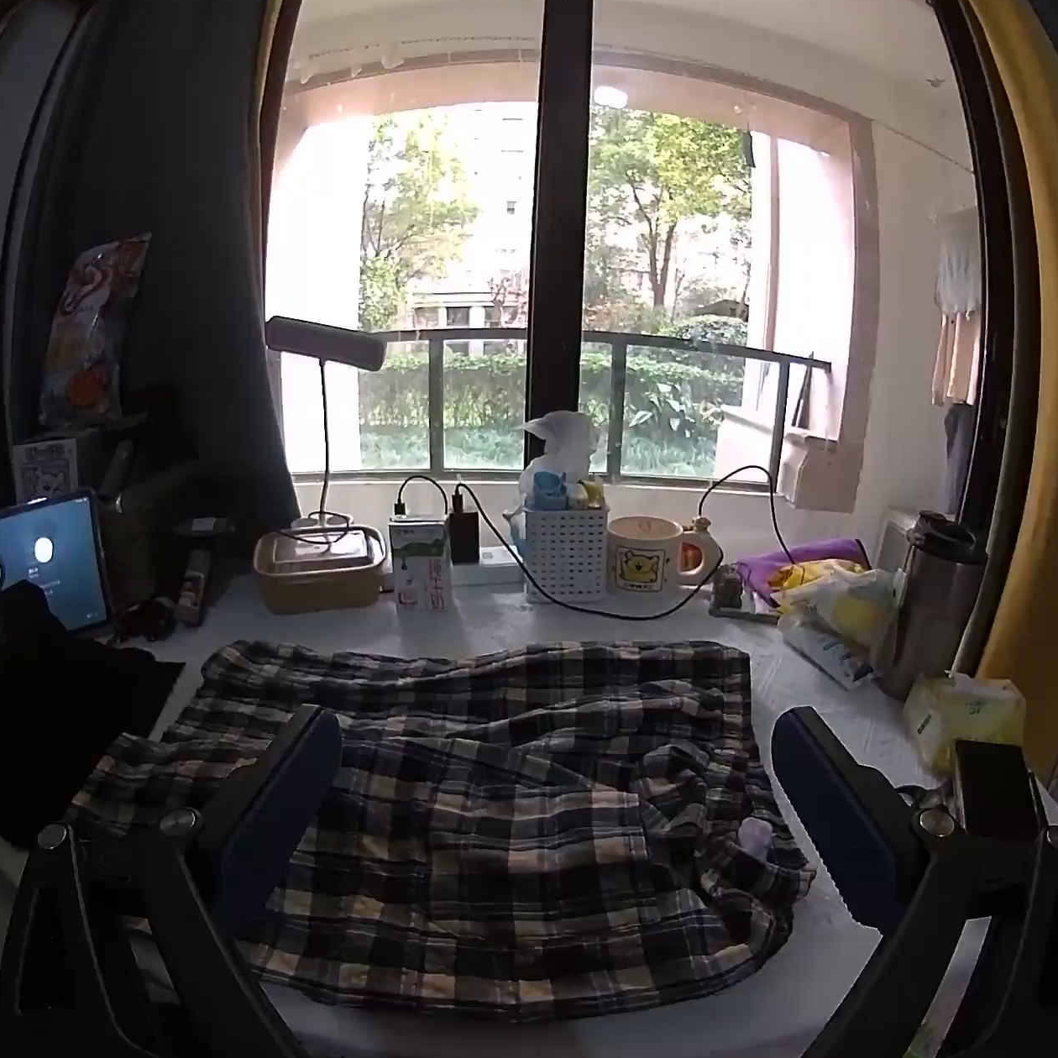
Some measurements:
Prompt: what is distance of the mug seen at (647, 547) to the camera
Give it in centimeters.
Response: 59.4 centimeters.

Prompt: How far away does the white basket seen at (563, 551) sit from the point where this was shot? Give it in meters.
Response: 0.591 meters.

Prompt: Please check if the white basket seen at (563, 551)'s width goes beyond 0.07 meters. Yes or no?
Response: Yes.

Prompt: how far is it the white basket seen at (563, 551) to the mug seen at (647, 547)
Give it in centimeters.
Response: 9.8 centimeters.

